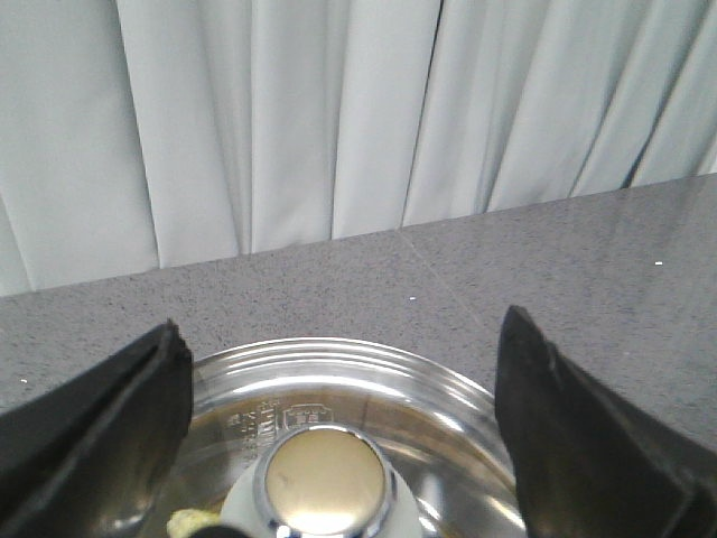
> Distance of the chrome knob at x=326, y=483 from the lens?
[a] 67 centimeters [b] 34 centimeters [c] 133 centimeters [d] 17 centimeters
d
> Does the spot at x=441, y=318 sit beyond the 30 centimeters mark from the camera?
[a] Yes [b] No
a
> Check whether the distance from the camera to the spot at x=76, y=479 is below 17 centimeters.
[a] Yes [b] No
a
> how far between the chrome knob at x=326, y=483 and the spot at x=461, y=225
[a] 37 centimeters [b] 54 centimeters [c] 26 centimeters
b
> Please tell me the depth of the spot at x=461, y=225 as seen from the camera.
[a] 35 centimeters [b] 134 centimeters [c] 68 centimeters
c
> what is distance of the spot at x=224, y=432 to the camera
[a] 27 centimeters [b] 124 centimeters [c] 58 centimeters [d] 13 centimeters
a
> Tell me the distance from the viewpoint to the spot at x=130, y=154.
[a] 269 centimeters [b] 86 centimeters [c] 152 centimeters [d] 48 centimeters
d
